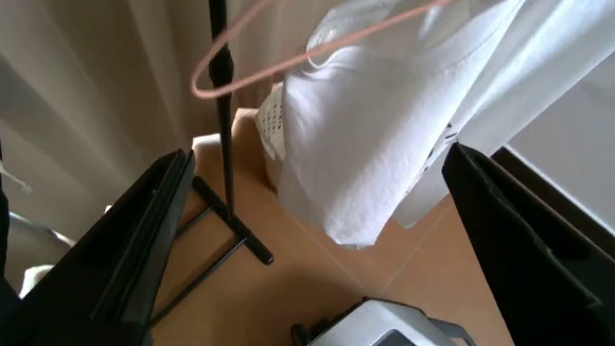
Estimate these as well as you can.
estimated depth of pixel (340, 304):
1.144 m
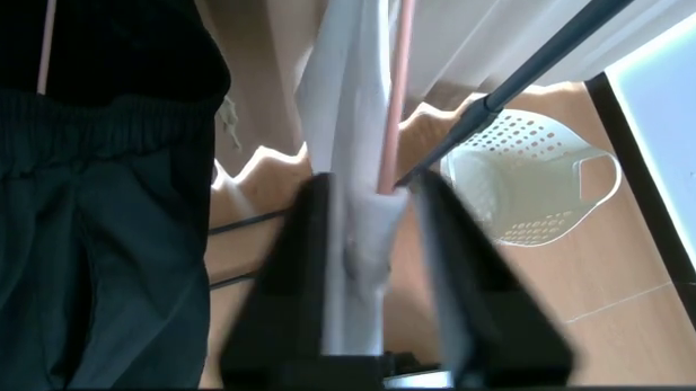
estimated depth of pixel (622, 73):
1.306 m
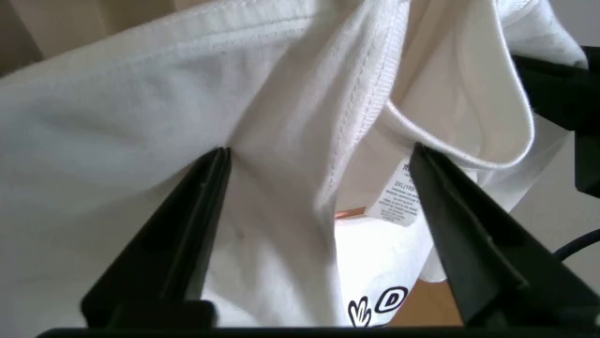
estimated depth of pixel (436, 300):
1.269 m
